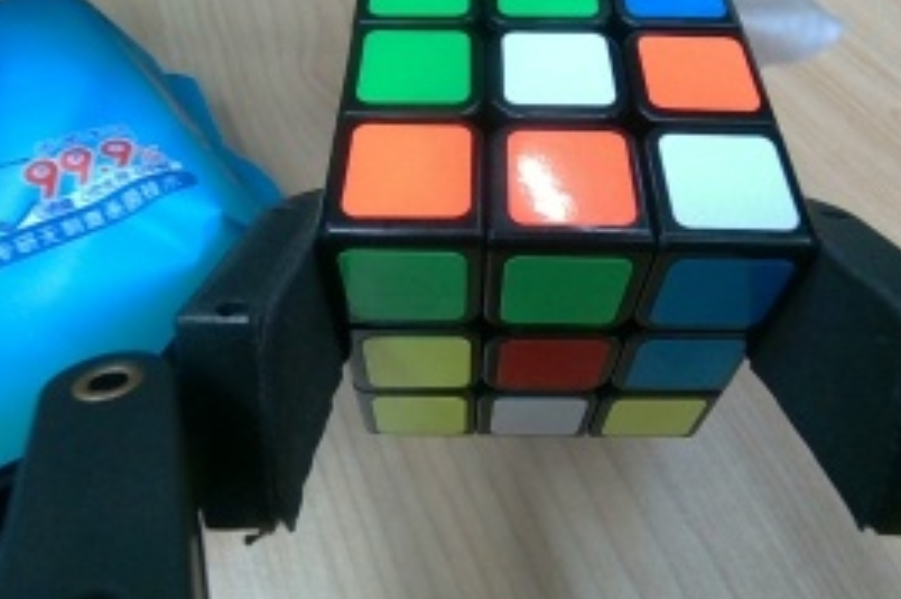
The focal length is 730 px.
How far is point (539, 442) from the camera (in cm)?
18.0
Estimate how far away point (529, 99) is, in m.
0.083
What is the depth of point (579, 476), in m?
0.175
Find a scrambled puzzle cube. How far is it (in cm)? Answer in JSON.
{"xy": [569, 237], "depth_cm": 7.2}
